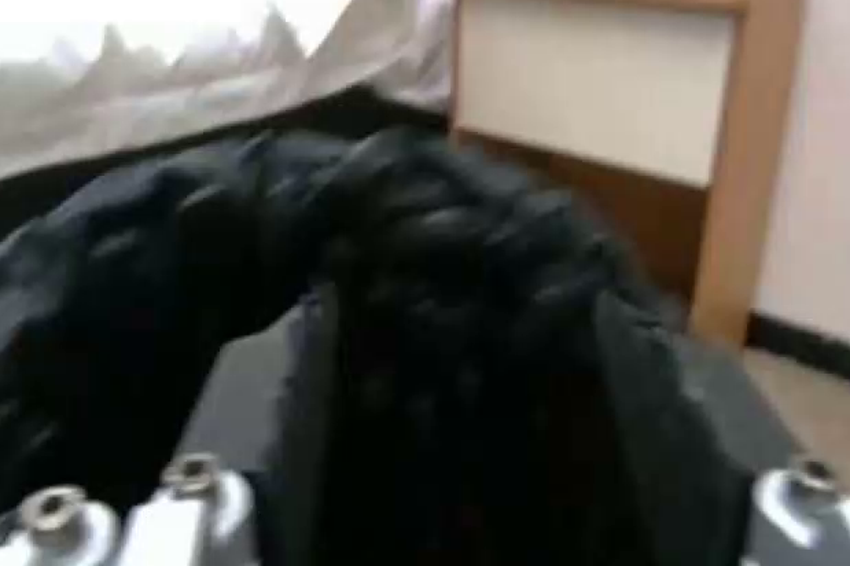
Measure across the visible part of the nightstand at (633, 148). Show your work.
True size ≈ 48.7 cm
Opposite edges: (451, 126), (777, 166)
Size in the image = sqrt((777 - 451)^2 + (166 - 126)^2) = 328 px
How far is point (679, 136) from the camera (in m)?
0.809
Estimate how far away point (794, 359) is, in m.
1.095
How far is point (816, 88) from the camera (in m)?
0.993
